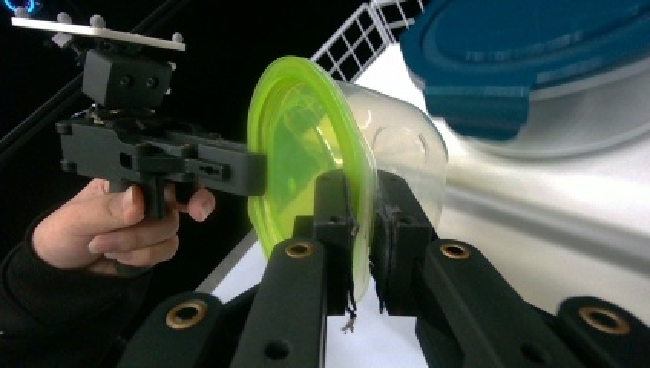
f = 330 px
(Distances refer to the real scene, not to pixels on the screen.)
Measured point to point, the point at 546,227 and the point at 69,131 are 41.0 centimetres apart.
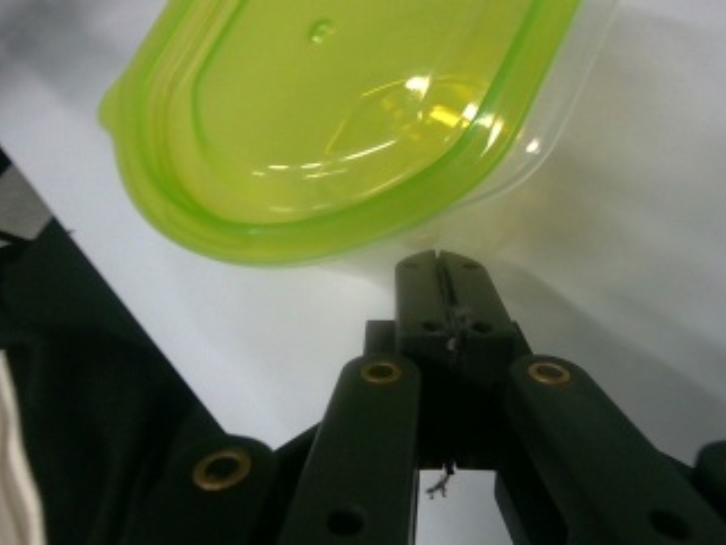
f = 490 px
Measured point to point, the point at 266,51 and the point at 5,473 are 21.4 centimetres apart.
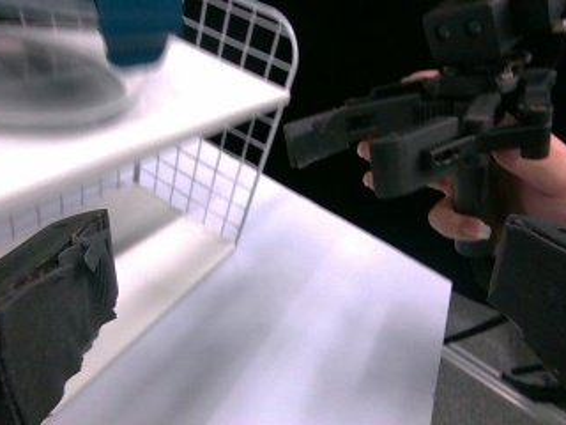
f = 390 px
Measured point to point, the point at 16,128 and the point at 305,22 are 106.2 centimetres apart.
